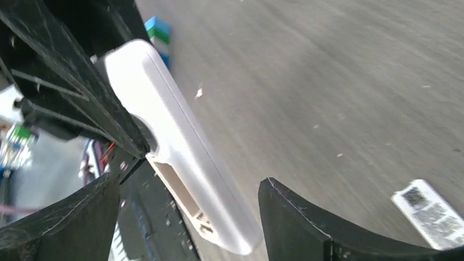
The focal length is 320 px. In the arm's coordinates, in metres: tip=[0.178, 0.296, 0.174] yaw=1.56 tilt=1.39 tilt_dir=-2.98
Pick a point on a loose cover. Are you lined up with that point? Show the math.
Loose cover: at (432, 215)
Going straight down, the gripper lands at: (202, 184)
Gap right in the picture ≈ 0.072 m
Gap up in the picture ≈ -0.001 m
Picture right, in the arm's axes = (cos(yaw), sin(yaw)) = (cos(1.56), sin(1.56)) = (0.011, 1.000)
Picture up, in the arm's axes = (-sin(yaw), cos(yaw)) = (-1.000, 0.011)
Move = gap right × picture right + gap up × picture up = 0.072 × (0.011, 1.000) + (-0.001) × (-1.000, 0.011) = (0.002, 0.072) m
Target = tip + move = (0.178, 0.296) + (0.002, 0.072) = (0.180, 0.368) m
Distance to move = √(0.002² + 0.072²) = 0.072 m
Lined up (within 0.02 m)? 0.072 ≥ 0.02, so no
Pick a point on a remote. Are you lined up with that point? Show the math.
Remote: at (183, 143)
Going straight down, the gripper lands at: (202, 184)
Gap right in the picture ≈ 0.005 m (measured in the arm's xy plane; from this camera angle, the point appears left of the landing spot)
Gap up in the picture ≈ 0.014 m
Picture right, in the arm's axes = (cos(yaw), sin(yaw)) = (cos(1.56), sin(1.56)) = (0.011, 1.000)
Picture up, in the arm's axes = (-sin(yaw), cos(yaw)) = (-1.000, 0.011)
Move = gap right × picture right + gap up × picture up = 0.005 × (0.011, 1.000) + 0.014 × (-1.000, 0.011) = (-0.014, 0.005) m
Target = tip + move = (0.178, 0.296) + (-0.014, 0.005) = (0.164, 0.301) m
Distance to move = √((-0.014)² + 0.005²) = 0.015 m
Lined up (within 0.02 m)? 0.015 < 0.02, so yes
